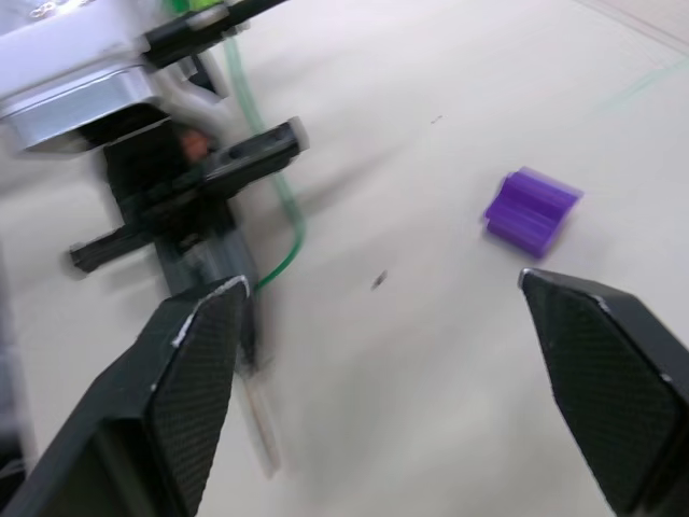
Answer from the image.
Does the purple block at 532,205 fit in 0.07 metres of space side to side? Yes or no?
Yes.
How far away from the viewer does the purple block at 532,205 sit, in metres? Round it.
0.18 metres.
